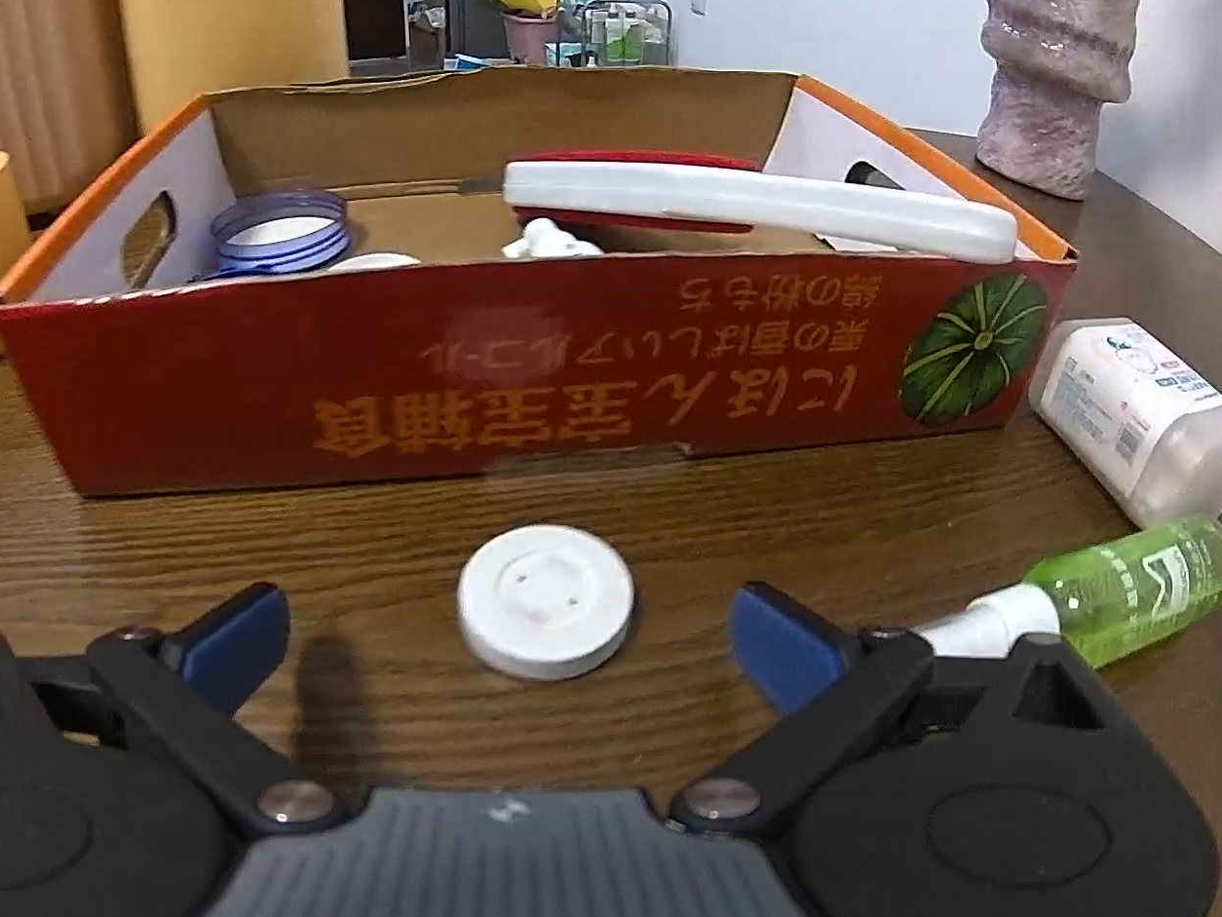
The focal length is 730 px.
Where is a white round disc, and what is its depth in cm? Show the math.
Pixel: (545, 602)
Edge pixels: (456, 603), (634, 603)
Size in the image = 634 - 456 = 178 px
True size ≈ 4.2 cm
Depth = focal length * true size / size in the image = 730 * 4.2 / 178 = 17.2 cm
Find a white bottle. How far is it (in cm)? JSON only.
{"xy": [1139, 415], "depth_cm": 17.3}
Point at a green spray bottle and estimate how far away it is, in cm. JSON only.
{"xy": [1120, 586], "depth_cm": 13.0}
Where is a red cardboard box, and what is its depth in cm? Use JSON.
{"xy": [517, 386], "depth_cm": 18.9}
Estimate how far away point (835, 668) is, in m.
0.096
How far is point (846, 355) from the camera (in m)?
0.194
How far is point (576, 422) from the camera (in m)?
0.200
